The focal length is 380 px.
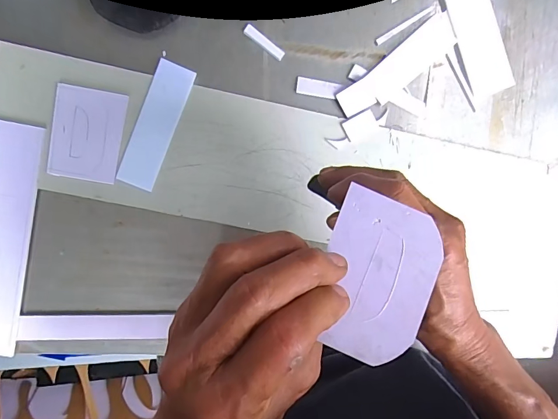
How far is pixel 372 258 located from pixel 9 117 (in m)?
0.388

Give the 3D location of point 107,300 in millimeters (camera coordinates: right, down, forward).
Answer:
(-191, 101, 419)

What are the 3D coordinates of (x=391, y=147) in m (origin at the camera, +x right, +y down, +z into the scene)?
(0.125, -0.069, 0.419)

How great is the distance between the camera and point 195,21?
39.0cm

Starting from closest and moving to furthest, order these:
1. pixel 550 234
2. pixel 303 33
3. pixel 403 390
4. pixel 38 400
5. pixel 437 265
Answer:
pixel 437 265 → pixel 403 390 → pixel 303 33 → pixel 550 234 → pixel 38 400

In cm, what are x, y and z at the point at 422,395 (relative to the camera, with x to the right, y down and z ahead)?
(9.9, 12.9, 26.1)

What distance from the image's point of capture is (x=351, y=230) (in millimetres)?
196

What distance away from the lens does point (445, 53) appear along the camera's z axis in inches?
16.42

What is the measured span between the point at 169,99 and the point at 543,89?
422mm

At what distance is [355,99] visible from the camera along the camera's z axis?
1.344 ft

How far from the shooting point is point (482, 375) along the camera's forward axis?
0.816ft

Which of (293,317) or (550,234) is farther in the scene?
(550,234)

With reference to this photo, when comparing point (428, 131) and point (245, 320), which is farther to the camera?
point (428, 131)

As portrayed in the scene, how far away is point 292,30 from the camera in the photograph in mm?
402

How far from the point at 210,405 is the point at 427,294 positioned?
0.115 m

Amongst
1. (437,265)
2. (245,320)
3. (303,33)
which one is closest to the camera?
(245,320)

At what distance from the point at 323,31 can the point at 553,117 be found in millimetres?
288

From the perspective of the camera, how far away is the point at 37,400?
1073mm

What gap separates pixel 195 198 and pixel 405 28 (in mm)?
294

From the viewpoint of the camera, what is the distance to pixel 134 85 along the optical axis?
386 mm

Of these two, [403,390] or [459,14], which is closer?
[403,390]

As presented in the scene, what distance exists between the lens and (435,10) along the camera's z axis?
40.9 cm

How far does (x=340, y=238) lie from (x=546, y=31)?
418 mm
